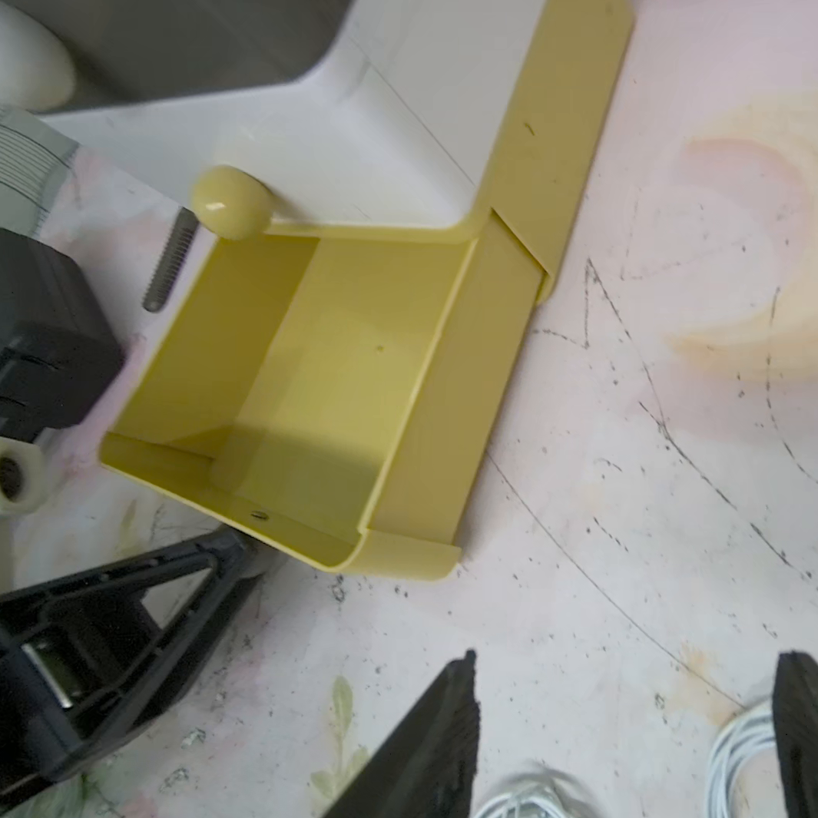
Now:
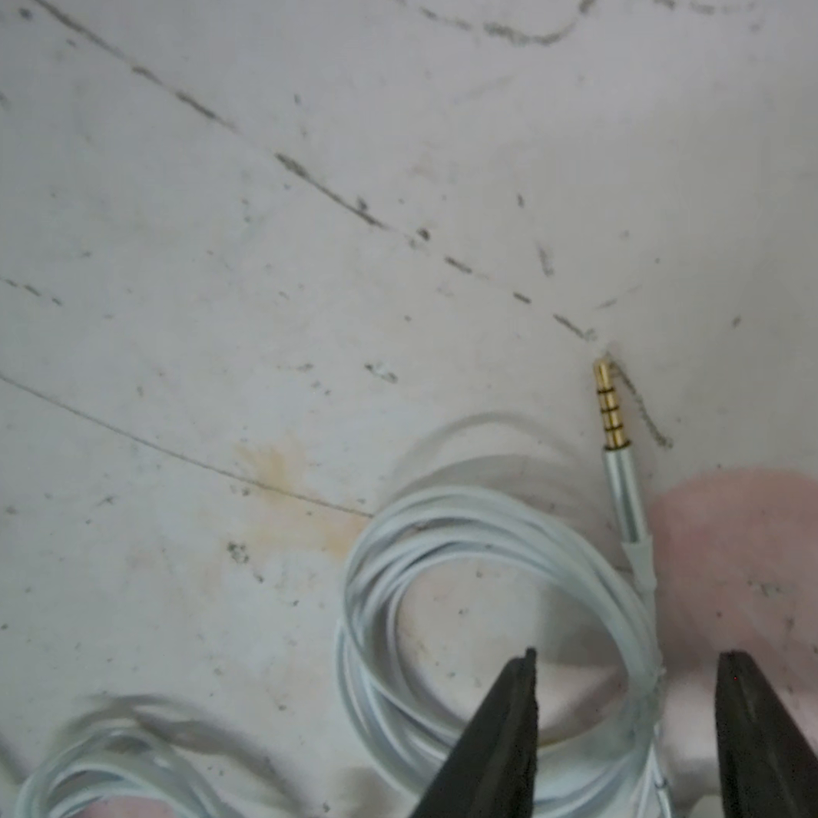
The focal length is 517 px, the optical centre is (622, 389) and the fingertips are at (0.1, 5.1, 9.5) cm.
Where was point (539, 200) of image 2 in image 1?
out of view
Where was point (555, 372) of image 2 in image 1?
out of view
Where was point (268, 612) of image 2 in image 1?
[661, 744]
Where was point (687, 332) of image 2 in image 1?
out of view
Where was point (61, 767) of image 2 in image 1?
[509, 801]
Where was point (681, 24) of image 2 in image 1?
out of view
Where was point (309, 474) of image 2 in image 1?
[715, 670]
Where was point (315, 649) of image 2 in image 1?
[679, 779]
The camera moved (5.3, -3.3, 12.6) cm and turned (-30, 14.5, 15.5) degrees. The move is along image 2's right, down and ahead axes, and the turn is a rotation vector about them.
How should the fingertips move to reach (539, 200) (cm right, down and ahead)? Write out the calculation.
Same point in image 1: out of view, so can't triangulate
Estimated depth ≈ 8.4 cm
Right of the camera ≈ -1.4 cm
Down from the camera ≈ -2.9 cm
From the fingertips = (right, down, depth) - fingertips = (-1.4, -2.9, 8.4) - (0.1, 5.1, 9.5) = (-1.5, -8.0, -1.1) cm
Between the fingers? no
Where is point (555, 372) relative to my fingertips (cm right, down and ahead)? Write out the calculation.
Same point in image 1: out of view, so can't triangulate
Estimated depth ≈ 9.1 cm
Right of the camera = (x - centre x) * depth / focal length = (555 - 622) * 9.1 / 517 = -1.2 cm
Down from the camera = (y - centre y) * depth / focal length = (372 - 389) * 9.1 / 517 = -0.3 cm
From the fingertips = (right, down, depth) - fingertips = (-1.2, -0.3, 9.1) - (0.1, 5.1, 9.5) = (-1.3, -5.4, -0.4) cm
Between the fingers? no
